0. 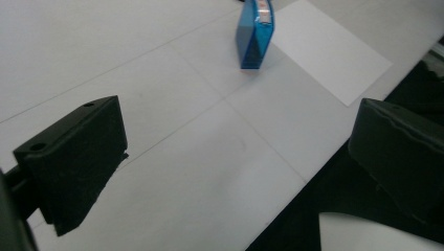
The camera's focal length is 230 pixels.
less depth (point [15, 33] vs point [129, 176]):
point [129, 176]
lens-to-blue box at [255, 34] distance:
209 mm
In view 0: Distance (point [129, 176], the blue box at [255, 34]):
164 mm
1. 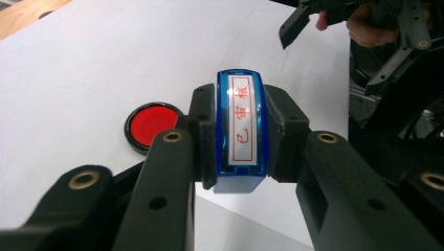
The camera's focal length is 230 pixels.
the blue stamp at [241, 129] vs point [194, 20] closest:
the blue stamp at [241, 129]
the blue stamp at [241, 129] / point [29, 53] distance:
365 mm
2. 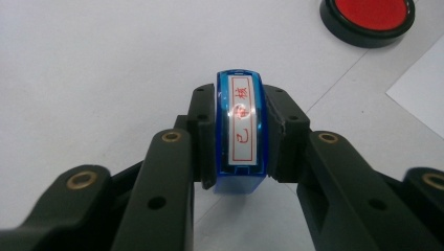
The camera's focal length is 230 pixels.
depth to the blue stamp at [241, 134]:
99 mm
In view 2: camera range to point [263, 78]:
165 mm
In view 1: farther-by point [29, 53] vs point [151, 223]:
266 mm
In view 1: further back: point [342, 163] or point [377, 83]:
point [377, 83]
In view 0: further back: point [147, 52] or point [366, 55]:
point [366, 55]
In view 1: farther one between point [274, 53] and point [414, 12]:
point [274, 53]
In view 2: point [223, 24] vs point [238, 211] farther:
point [223, 24]
